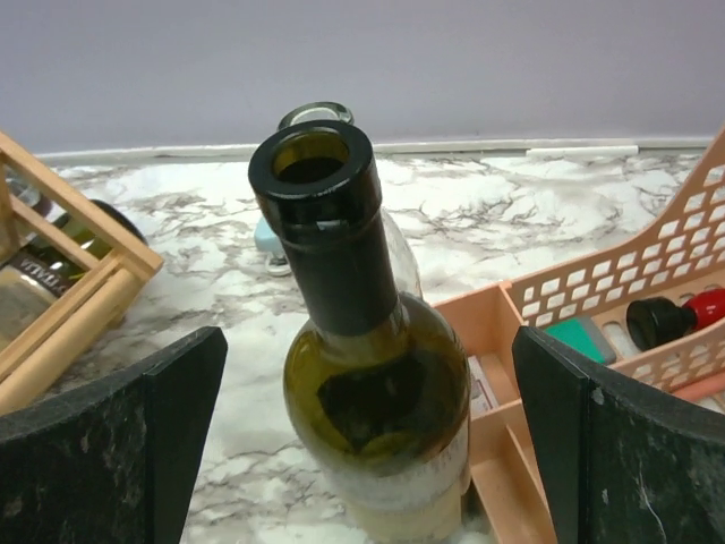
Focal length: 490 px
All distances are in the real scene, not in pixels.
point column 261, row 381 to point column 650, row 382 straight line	29.6 centimetres
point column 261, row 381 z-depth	41.9 centimetres
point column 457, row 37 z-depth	50.3 centimetres
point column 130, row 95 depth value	63.5 centimetres
